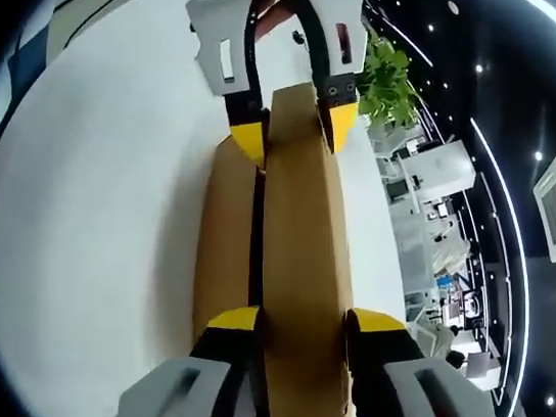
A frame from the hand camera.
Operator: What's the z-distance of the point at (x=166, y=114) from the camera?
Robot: Estimated at 219 mm.
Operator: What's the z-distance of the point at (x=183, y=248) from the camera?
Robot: Estimated at 198 mm.
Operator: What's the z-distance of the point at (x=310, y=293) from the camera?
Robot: Estimated at 98 mm.
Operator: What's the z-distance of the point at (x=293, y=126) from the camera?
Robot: Estimated at 159 mm.
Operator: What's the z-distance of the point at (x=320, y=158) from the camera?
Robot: Estimated at 132 mm.
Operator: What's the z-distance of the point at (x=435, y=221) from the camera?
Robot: Estimated at 4733 mm.
